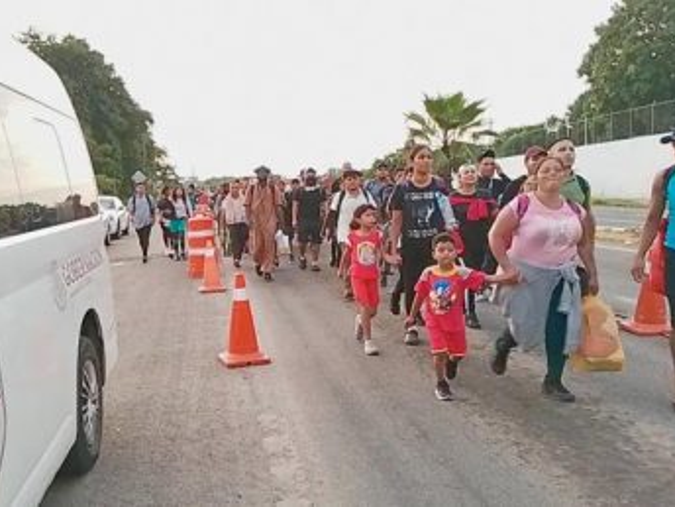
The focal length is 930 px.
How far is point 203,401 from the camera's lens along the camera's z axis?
19.0ft

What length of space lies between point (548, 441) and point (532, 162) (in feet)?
9.81

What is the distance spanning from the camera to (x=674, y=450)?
14.9 ft

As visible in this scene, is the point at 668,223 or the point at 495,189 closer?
the point at 668,223

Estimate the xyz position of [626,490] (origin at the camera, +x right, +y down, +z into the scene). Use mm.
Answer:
(1193, 983, 4019)

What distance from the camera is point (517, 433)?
16.2 feet

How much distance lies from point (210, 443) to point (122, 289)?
8075 mm

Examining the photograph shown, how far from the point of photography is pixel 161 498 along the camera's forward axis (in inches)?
159

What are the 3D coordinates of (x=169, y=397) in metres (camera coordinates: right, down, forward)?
(-1.08, 0.93, 5.91)

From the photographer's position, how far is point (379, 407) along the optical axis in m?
5.52

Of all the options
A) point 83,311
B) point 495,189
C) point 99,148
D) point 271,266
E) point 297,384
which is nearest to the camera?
point 83,311

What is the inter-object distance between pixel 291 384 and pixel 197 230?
8704 millimetres

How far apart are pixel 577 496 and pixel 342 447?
1.23 meters

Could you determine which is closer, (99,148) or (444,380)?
(444,380)

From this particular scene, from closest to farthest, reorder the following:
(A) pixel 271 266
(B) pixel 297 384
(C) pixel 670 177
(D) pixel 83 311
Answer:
(D) pixel 83 311
(C) pixel 670 177
(B) pixel 297 384
(A) pixel 271 266

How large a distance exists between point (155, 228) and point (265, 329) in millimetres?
30135

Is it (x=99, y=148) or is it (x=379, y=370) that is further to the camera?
(x=99, y=148)

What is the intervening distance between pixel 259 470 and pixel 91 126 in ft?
217

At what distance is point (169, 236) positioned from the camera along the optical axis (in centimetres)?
1919

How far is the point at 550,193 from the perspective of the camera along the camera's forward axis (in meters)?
5.39

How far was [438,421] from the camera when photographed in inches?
205

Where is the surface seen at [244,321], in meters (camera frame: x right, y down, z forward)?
(-0.71, 0.51, 7.00)

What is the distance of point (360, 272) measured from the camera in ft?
23.8
